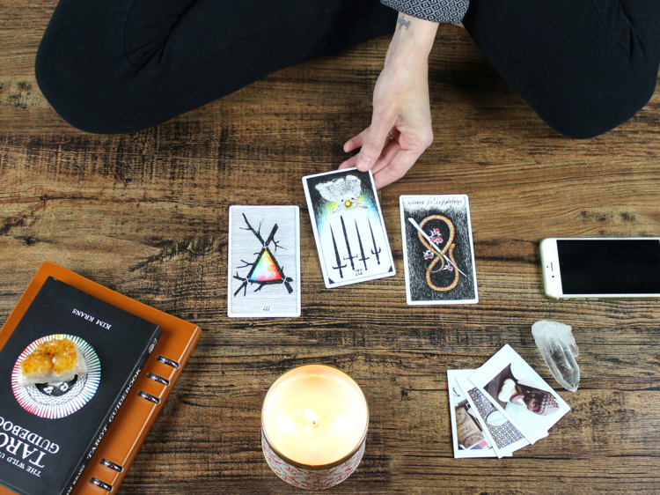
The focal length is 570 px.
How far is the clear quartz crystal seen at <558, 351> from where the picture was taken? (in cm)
It's 59.7 centimetres away.

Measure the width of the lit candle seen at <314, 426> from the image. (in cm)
It measures about 10.8 centimetres.

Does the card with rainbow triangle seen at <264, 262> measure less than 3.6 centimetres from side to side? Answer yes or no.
No

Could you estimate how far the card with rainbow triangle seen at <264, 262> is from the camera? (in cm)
61.5 centimetres.

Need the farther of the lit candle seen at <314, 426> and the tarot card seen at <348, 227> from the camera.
The tarot card is the farther one.

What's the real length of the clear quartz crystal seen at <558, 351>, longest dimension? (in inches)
Around 3.2 inches, longest side.

